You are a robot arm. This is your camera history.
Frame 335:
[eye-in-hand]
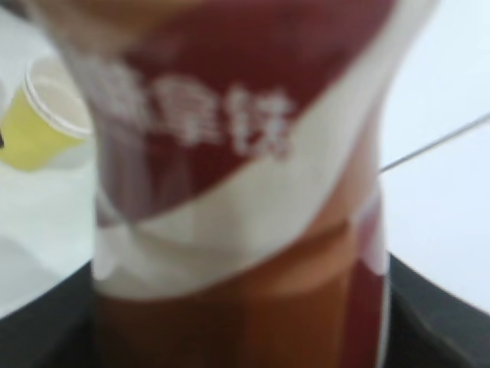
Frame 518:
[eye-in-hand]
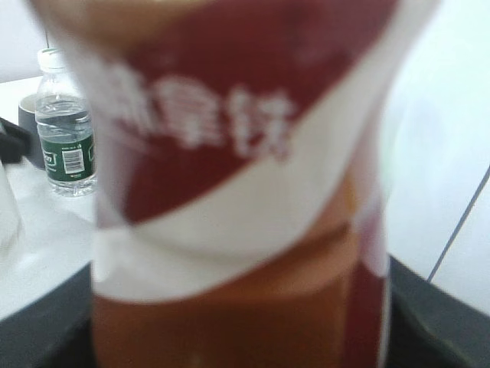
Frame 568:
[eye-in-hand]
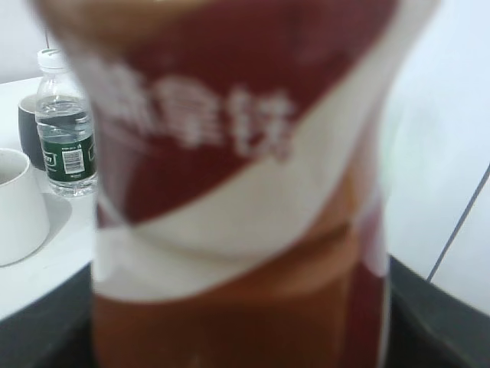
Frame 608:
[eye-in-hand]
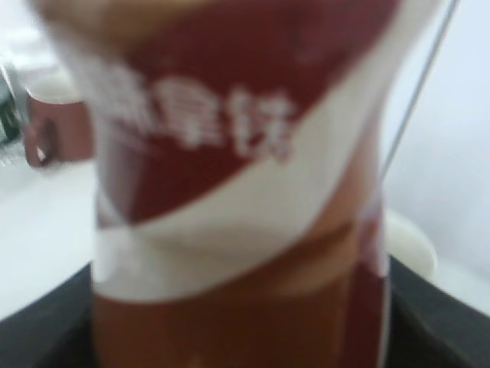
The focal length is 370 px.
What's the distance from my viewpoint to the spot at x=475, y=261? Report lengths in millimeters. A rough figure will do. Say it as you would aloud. three hundred thirty-seven millimetres
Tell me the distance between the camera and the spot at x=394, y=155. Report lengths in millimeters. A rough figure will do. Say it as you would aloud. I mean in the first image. three hundred ninety-seven millimetres
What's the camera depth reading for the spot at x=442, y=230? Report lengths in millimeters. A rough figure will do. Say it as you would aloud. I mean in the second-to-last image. three hundred ninety-one millimetres
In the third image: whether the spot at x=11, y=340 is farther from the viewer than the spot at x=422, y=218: no
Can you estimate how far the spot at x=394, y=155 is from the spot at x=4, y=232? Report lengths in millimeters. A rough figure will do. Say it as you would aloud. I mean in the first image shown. three hundred fifty millimetres
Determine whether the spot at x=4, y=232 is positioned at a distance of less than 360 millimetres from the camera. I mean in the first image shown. yes
